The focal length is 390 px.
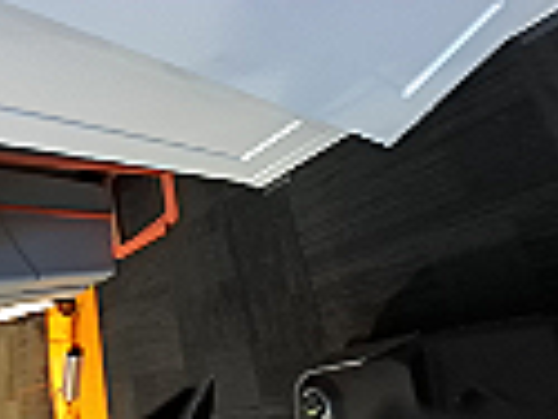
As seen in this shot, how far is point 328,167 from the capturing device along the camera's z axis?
3.336 feet

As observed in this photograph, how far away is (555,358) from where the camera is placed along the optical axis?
0.49 meters

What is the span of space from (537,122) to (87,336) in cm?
192.4

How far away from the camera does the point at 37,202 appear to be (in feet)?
4.95

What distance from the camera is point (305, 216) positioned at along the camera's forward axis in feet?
3.46

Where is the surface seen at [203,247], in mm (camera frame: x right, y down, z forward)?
(-263, 131, 1344)

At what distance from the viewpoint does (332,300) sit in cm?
98.5

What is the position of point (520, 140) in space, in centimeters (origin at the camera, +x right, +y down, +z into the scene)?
(44.8, -12.9, 73.2)

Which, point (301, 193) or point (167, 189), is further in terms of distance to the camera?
point (167, 189)

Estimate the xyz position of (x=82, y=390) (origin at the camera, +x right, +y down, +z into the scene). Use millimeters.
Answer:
(-932, 858, 1812)

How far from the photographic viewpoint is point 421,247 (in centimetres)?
84.3

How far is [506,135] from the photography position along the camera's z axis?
29.45 inches

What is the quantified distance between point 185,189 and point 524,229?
1.07 metres

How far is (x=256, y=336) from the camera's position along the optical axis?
115.4cm

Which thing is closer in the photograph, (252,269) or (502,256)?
(502,256)

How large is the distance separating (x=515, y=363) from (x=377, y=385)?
194mm

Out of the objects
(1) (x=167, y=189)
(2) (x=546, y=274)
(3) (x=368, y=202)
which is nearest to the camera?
(2) (x=546, y=274)

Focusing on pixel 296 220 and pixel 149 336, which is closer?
pixel 296 220

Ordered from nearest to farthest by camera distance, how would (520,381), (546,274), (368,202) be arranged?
(520,381)
(546,274)
(368,202)

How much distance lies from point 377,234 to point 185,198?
778 millimetres

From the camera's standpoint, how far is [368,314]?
0.92 metres

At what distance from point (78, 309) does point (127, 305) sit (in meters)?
0.42

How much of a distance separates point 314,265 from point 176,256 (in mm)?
638
